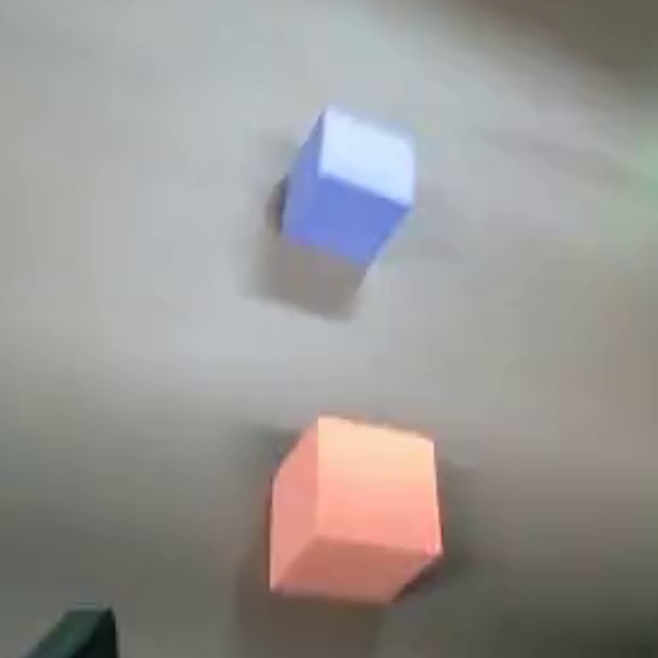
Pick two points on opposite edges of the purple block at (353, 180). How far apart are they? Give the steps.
Real span ~ 8.2 cm
Endpoints: (327, 251), (375, 125)
Span in the image = sqrt((375 - 327)**2 + (251 - 125)**2) = 135 px
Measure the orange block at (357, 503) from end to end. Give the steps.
Real span ~ 8.5 cm
Endpoints: (352, 598), (362, 425)
Span in the image = sqrt((362 - 352)**2 + (598 - 425)**2) = 173 px
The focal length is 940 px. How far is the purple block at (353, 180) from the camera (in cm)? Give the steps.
Distance = focal length * real span / span in the image = 940 * 8.2 / 135 = 57.1 cm
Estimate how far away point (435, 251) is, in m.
0.634
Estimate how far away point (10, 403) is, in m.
0.429
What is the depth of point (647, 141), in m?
0.867
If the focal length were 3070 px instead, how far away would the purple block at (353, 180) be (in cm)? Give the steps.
Distance = focal length * real span / span in the image = 3070 * 8.2 / 135 = 186.5 cm
